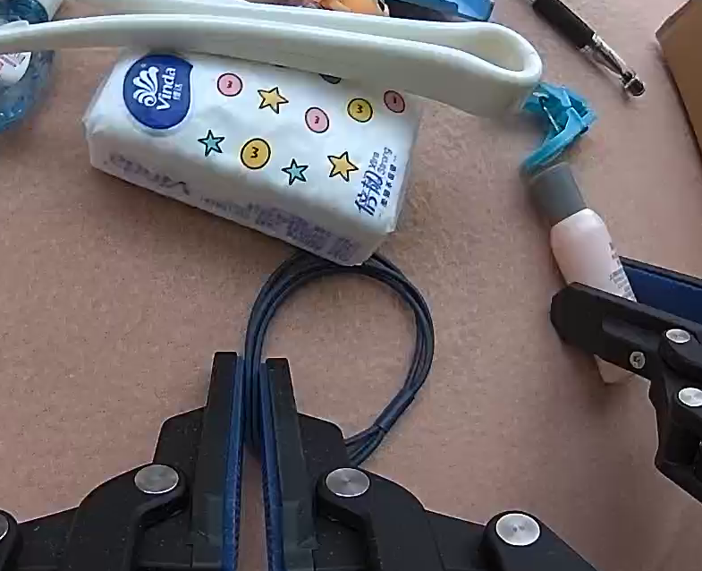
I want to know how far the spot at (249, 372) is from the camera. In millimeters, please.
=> 124 millimeters.
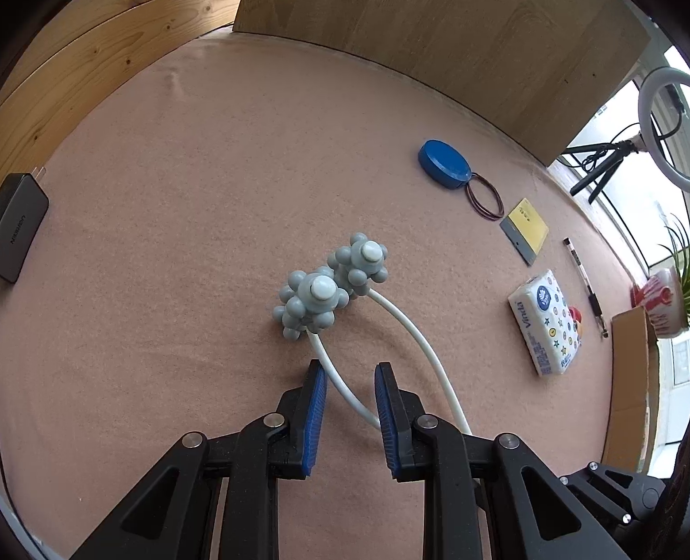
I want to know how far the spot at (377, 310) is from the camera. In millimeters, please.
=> 146 millimeters.
